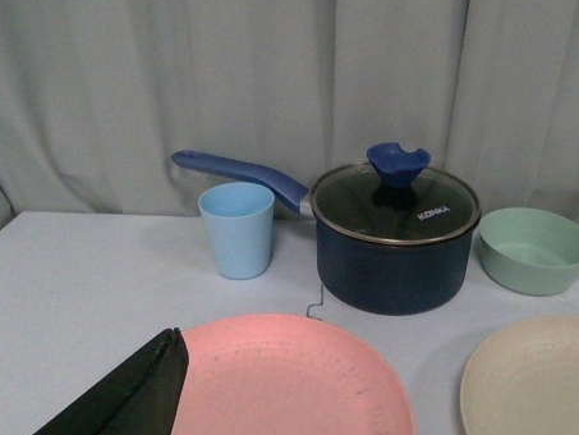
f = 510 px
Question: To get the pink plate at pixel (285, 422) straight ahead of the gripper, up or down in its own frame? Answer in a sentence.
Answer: To aim directly at the pink plate at pixel (285, 422), the end effector must shift, in its own frame, down.

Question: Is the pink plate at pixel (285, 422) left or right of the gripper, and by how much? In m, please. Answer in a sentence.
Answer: Centering the tool tip on the pink plate at pixel (285, 422) calls for a sideways translation of 0.048 meters to the left.

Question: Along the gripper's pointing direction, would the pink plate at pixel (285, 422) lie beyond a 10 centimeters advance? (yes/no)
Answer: yes

